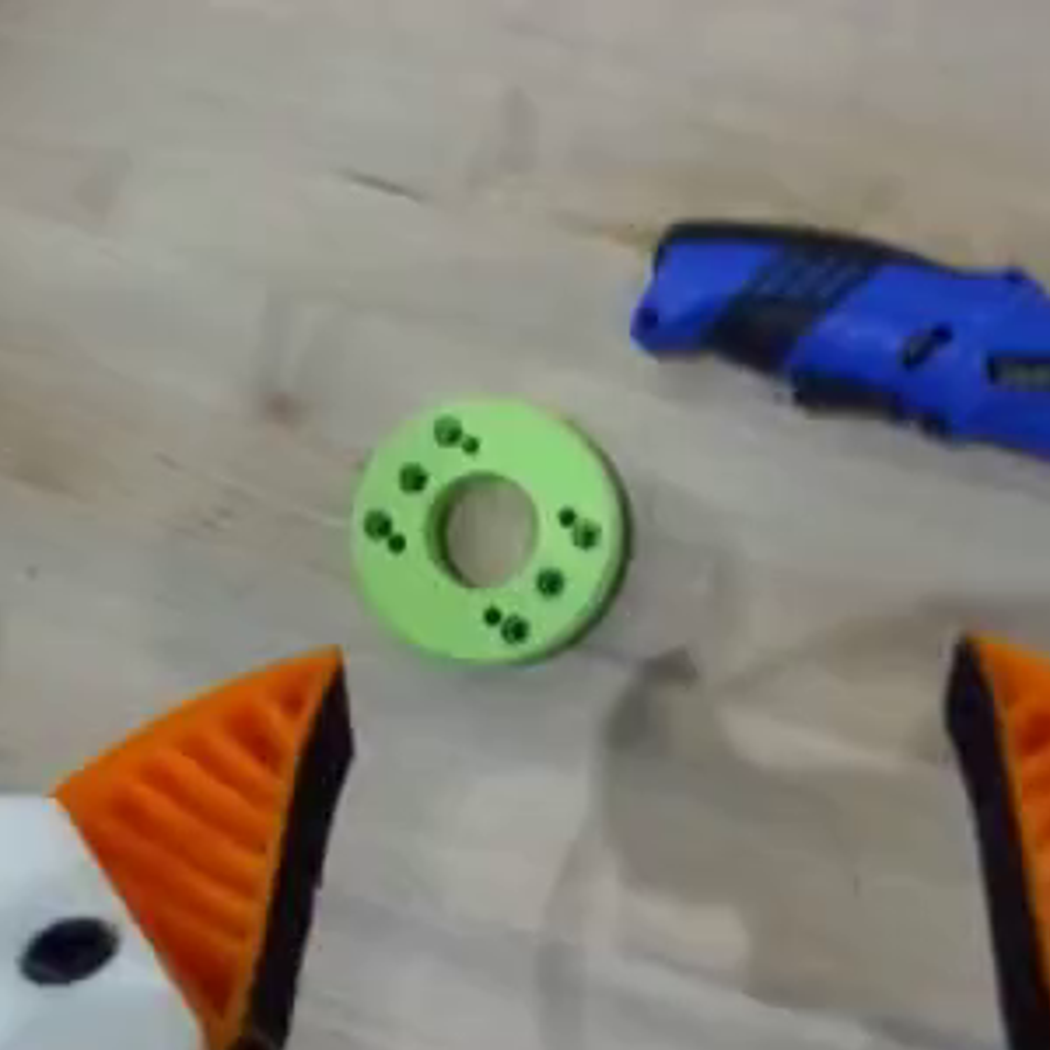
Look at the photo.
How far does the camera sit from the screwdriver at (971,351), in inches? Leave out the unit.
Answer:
14.7
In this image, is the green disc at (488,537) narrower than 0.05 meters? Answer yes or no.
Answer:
No
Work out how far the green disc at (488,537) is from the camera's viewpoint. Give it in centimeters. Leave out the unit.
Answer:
42.9
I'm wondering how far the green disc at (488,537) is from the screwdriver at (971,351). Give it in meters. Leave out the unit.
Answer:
0.165
